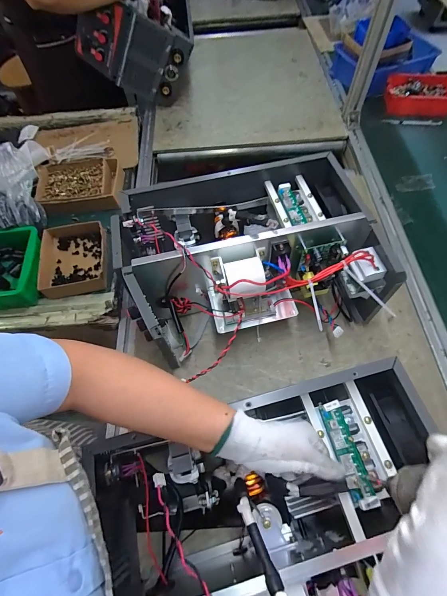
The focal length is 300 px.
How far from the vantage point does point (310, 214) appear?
58.6cm

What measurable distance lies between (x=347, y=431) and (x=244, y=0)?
2.117 meters

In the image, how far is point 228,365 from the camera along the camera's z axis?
0.608m

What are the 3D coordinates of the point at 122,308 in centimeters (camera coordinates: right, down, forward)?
(-22.0, 2.3, 66.3)

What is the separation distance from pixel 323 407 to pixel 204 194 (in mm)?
456

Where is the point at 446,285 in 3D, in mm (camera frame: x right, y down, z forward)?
(521, -30, 708)

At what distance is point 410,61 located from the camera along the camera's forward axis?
3.388 ft

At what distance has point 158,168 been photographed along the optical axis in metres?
1.048

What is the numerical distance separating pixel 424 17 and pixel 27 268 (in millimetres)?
1991

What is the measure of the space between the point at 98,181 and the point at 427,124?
1.023m

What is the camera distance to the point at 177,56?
0.927 metres

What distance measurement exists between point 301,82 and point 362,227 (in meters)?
0.909

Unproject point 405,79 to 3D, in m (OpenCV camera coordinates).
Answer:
(0.599, -0.720, 0.997)

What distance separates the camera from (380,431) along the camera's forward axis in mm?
408

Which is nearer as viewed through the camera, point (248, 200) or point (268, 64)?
point (248, 200)

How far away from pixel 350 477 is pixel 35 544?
0.329 metres

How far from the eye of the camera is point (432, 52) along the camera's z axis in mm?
1028

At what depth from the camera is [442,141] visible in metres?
0.917

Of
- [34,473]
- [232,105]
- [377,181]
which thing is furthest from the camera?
[232,105]

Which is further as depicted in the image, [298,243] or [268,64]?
[268,64]

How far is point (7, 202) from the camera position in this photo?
69.1 cm

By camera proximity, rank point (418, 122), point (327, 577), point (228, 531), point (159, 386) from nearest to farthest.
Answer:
point (159, 386) < point (327, 577) < point (228, 531) < point (418, 122)

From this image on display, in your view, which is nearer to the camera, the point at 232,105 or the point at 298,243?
the point at 298,243
